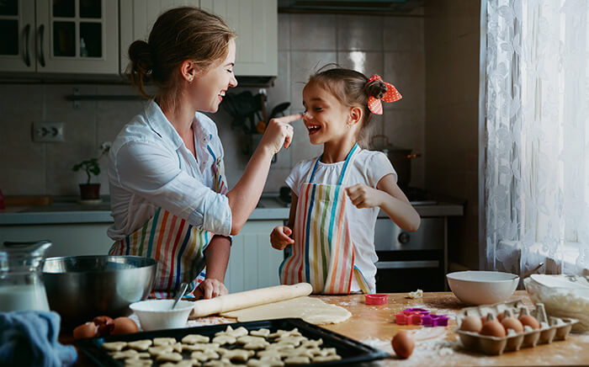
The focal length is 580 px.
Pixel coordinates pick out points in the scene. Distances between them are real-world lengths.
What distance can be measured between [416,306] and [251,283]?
4.45ft

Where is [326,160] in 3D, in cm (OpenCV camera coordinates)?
(10, -7, 181)

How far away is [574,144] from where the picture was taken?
171 cm

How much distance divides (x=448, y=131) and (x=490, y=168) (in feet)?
2.13

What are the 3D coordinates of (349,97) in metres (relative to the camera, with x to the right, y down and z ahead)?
(0.17, -0.26, 1.76)

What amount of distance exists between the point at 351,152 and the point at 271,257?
87 centimetres

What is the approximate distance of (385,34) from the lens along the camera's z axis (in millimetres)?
3078

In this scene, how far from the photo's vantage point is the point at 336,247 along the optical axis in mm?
1600

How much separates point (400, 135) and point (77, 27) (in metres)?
1.67

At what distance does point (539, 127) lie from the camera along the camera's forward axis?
186 centimetres

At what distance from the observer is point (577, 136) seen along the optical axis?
1.70 meters

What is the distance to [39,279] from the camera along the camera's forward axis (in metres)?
0.88

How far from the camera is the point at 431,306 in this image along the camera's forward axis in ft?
3.95

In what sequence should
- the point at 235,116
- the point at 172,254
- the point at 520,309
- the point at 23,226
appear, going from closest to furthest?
the point at 520,309, the point at 172,254, the point at 23,226, the point at 235,116

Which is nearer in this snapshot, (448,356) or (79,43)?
(448,356)

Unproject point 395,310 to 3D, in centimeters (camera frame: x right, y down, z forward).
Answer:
(20, 26, 118)

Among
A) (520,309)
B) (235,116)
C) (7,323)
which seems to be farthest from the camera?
(235,116)

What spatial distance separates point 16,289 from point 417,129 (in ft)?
8.31

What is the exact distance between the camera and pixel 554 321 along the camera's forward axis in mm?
973

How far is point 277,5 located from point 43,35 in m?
1.05

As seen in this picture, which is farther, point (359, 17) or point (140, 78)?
point (359, 17)

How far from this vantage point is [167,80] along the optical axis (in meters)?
1.59
